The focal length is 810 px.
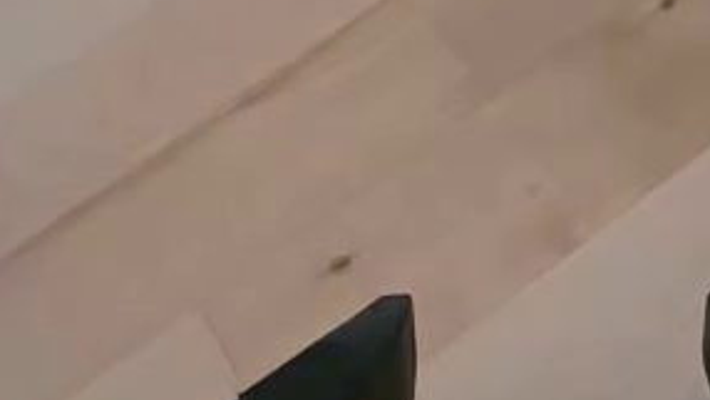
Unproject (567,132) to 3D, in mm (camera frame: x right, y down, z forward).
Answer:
(55, -17, 202)

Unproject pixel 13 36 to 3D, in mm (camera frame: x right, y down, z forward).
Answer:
(-104, -51, 267)

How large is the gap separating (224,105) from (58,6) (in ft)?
0.240

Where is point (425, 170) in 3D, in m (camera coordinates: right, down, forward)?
(0.019, -0.008, 0.209)

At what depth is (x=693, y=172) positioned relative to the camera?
18.8cm

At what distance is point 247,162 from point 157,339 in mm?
51

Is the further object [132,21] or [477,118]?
[132,21]

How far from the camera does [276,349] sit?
201 millimetres

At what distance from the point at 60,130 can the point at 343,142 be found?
8.6 centimetres

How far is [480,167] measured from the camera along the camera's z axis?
0.673ft

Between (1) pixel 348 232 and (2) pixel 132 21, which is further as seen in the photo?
(2) pixel 132 21

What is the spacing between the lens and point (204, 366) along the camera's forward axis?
20.4 cm

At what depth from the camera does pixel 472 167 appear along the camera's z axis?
0.675 feet

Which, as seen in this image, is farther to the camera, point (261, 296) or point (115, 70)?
point (115, 70)

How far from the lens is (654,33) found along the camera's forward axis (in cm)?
20.6

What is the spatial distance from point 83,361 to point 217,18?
104 millimetres

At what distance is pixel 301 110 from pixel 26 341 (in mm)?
92

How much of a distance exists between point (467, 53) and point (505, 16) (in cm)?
1.6

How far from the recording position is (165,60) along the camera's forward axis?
24.7cm

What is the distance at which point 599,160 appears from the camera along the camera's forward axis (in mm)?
196

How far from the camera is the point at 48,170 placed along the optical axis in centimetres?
24.2
